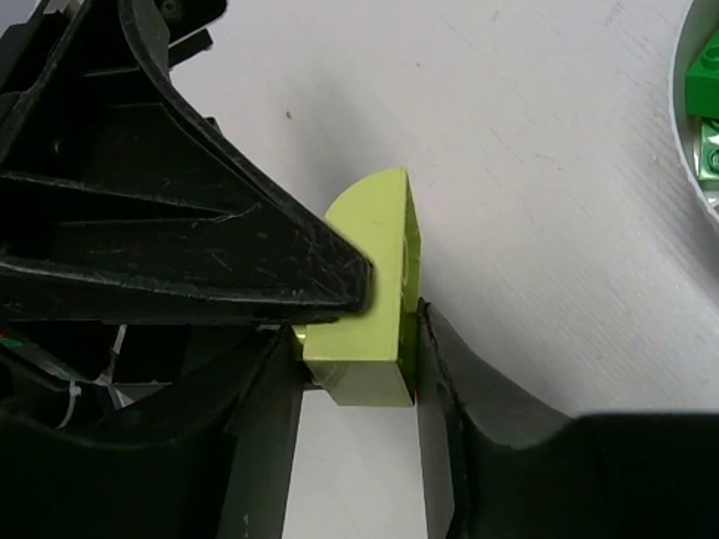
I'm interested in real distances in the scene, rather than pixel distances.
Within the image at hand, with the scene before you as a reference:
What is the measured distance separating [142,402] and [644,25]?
0.949 ft

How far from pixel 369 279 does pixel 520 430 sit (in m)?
0.06

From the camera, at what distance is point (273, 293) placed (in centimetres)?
11.6

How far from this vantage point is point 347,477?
345mm

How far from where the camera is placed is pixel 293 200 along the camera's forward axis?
0.419ft

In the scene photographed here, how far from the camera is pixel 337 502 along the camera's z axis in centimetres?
34.8

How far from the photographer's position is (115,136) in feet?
0.47

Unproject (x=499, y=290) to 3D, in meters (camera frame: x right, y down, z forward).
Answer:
(0.074, 0.011, 0.303)

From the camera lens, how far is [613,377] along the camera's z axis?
0.878ft

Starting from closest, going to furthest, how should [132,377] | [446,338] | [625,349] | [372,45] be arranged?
1. [446,338]
2. [132,377]
3. [625,349]
4. [372,45]

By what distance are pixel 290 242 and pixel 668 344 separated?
8.19 inches

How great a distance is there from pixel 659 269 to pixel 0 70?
260 mm

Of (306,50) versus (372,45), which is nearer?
(372,45)

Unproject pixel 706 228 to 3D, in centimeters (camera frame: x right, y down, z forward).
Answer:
(15.6, -1.8, 25.0)

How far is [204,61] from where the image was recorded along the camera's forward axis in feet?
1.49

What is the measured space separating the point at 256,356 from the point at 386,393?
0.121ft

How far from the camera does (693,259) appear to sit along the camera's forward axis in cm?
25.2

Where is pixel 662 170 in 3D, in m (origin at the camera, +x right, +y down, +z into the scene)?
(0.142, -0.046, 0.263)

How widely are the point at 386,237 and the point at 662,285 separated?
18.4cm

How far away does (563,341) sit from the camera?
0.28 meters

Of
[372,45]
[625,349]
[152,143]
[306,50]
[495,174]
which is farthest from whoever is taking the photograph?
[306,50]

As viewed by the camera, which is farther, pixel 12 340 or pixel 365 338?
pixel 12 340
